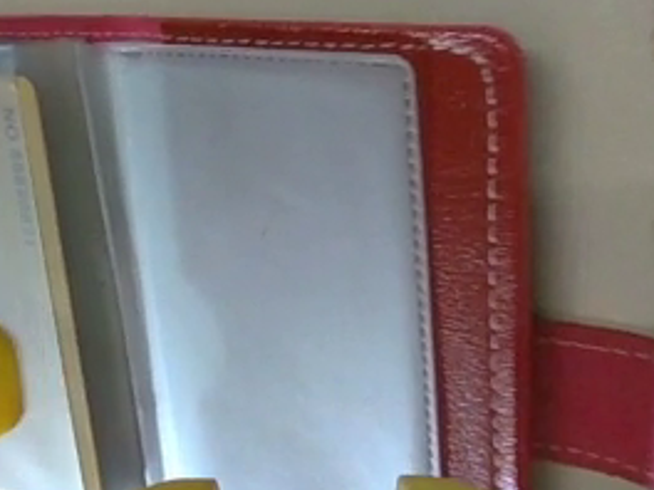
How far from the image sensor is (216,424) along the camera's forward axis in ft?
0.538

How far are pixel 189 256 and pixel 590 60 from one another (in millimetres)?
70

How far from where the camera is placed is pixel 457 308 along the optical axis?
0.129m

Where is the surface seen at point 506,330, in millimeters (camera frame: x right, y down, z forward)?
(23, 11, 125)

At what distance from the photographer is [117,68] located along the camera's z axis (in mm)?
151

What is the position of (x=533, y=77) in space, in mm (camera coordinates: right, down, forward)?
(26, -21, 121)

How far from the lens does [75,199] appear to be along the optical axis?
160 mm

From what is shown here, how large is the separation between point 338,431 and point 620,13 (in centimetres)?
7.4

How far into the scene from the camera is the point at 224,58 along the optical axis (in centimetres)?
14.0

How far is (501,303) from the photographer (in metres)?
0.124

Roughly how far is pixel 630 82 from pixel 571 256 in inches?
0.95

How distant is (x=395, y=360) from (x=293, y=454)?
0.093ft

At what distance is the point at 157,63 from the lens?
147 mm

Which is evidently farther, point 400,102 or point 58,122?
point 58,122

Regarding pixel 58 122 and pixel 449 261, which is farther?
pixel 58 122

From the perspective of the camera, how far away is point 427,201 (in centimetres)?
12.6

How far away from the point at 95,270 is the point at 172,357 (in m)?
0.020

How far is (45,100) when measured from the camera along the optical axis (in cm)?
15.5

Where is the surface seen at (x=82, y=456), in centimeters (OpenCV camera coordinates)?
(-4.4, 3.8, 17.7)

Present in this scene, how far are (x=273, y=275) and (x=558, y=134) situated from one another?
4.8cm
